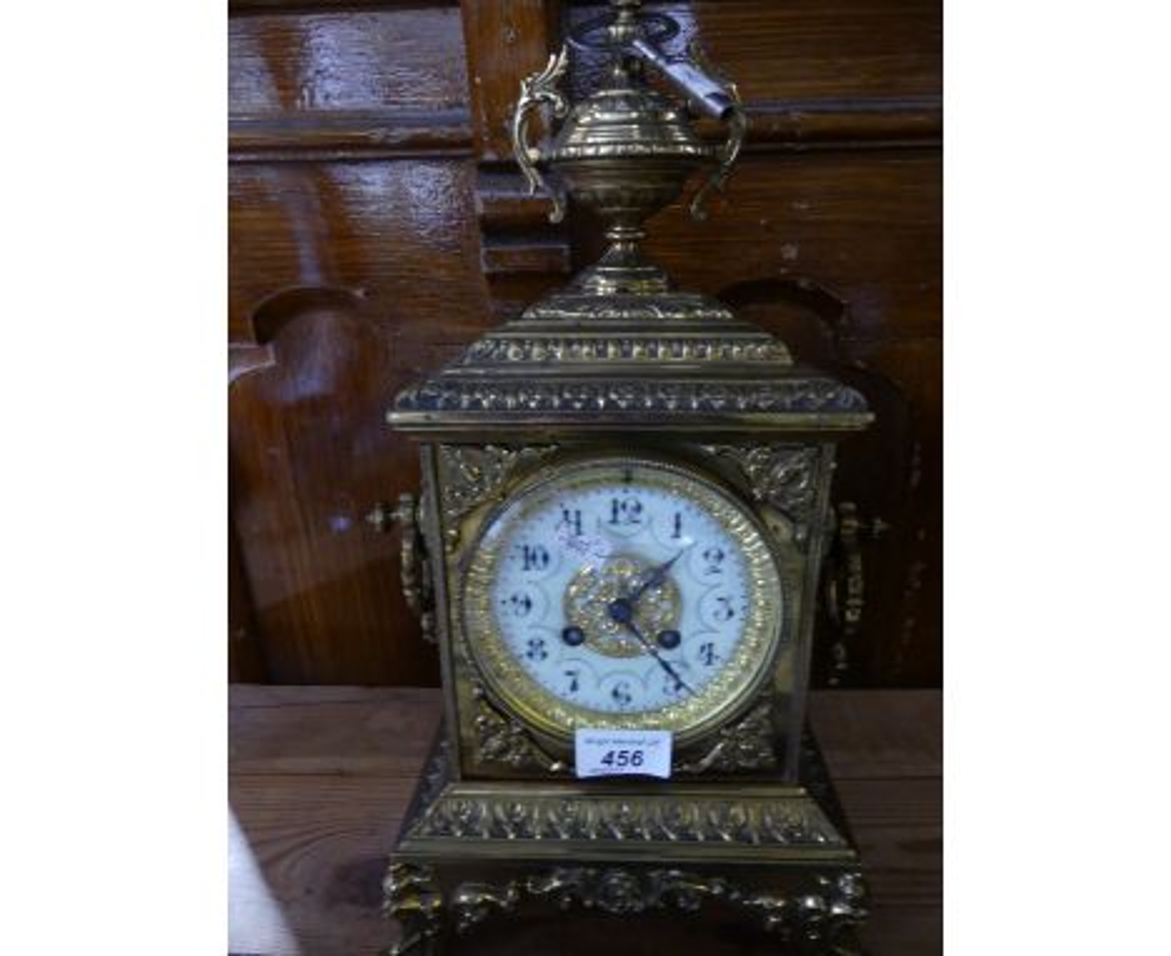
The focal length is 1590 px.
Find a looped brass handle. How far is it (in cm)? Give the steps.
Pixel: (846, 579)
Edges: (836, 681), (854, 504)
Apparent size = sqrt((854 - 836)**2 + (681 - 504)**2) = 178 px
Real size ~ 7.4 cm
Distance from the camera = focal length * real size / apparent size = 1590 * 7.4 / 178 = 66.1 cm
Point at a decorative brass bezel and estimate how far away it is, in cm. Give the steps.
Pixel: (669, 717)
Edges: (461, 616), (791, 599)
Apparent size = sqrt((791 - 461)**2 + (616 - 599)**2) = 330 px
Real size ~ 13.4 cm
Distance from the camera = focal length * real size / apparent size = 1590 * 13.4 / 330 = 64.6 cm
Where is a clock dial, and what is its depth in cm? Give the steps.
Pixel: (621, 599)
Edges: (466, 599), (781, 596)
Apparent size = sqrt((781 - 466)**2 + (599 - 596)**2) = 315 px
Real size ~ 12.7 cm
Distance from the camera = focal length * real size / apparent size = 1590 * 12.7 / 315 = 64.1 cm
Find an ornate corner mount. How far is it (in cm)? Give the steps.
Pixel: (479, 479)
Edges: (444, 509), (556, 446)
Apparent size = sqrt((556 - 444)**2 + (509 - 446)**2) = 129 px
Real size ~ 5.1 cm
Distance from the camera = focal length * real size / apparent size = 1590 * 5.1 / 129 = 62.9 cm
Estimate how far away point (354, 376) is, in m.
0.828
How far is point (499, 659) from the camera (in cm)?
64.9
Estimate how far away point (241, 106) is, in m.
0.785
